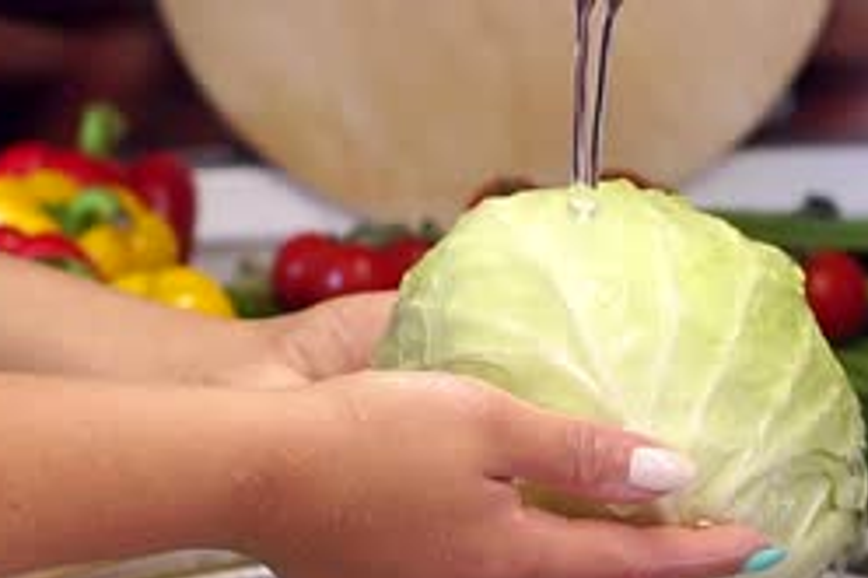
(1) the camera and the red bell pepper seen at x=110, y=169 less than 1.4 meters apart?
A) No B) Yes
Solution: A
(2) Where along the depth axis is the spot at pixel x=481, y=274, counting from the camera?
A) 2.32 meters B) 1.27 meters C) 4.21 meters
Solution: B
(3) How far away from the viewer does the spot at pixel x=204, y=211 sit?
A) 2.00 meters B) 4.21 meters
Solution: A
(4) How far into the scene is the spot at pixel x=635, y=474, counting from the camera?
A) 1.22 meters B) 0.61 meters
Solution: A
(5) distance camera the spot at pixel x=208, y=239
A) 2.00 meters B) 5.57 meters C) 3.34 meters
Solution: A
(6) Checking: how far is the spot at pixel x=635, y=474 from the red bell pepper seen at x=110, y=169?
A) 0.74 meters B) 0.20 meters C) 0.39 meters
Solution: A
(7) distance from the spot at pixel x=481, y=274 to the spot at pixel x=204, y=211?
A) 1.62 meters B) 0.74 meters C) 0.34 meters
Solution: B
